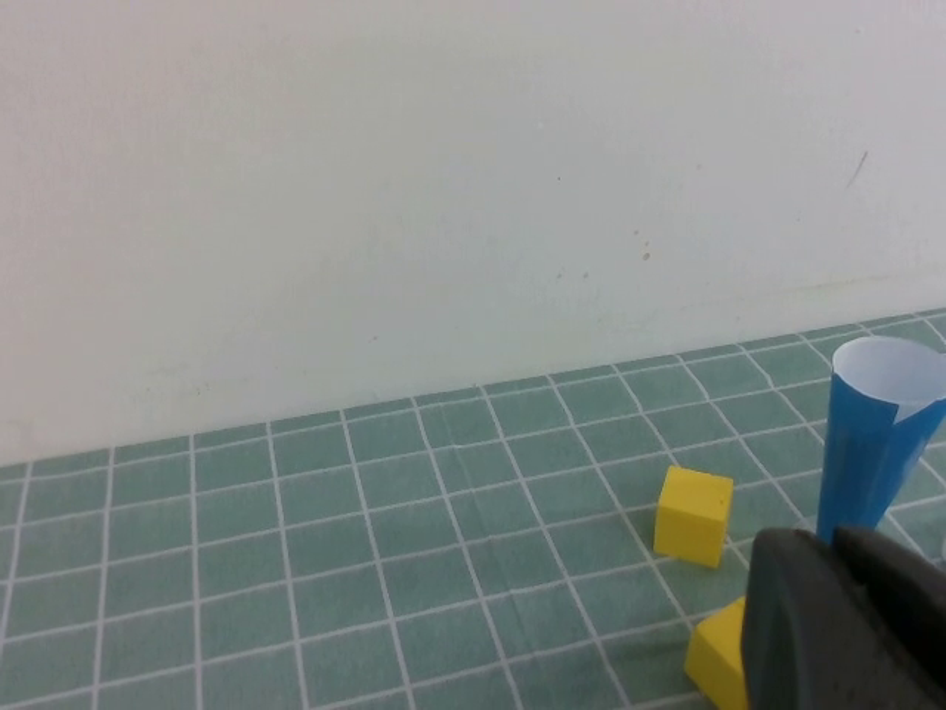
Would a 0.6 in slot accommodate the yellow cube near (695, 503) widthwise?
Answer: No.
